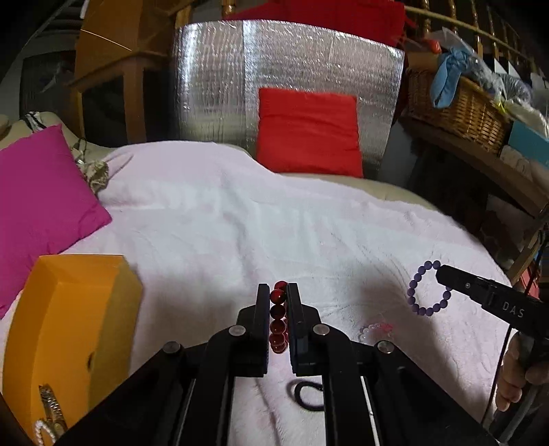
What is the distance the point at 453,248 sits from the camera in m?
0.354

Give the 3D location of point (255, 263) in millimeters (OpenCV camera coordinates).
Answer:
(-26, 39, 291)

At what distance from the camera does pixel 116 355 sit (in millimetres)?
136

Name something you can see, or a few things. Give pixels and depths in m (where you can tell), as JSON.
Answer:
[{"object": "magenta cushion", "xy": [38, 202]}, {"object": "blanket", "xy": [275, 223], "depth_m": 0.374}, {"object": "purple bracelet", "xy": [427, 290]}, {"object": "pink-and-white bead bracelet", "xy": [374, 329]}, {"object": "red bead bracelet", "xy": [278, 323]}, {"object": "orange jewelry box", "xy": [69, 326]}]

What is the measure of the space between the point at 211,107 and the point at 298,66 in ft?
1.344

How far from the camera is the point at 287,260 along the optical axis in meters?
0.300

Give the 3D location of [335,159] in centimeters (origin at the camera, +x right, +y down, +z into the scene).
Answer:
(21.5, -27.0, 68.9)

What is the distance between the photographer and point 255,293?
251 mm

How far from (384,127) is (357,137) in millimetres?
220

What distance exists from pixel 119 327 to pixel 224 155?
46.4 centimetres

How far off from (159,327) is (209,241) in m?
0.162

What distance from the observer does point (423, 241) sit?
360 mm

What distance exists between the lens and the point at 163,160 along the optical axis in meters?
0.467

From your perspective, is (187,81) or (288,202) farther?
(187,81)

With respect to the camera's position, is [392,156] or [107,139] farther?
[392,156]

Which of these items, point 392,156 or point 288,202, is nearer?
point 288,202

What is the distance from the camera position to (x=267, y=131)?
692 mm

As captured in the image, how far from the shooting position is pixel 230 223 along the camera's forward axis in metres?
0.367
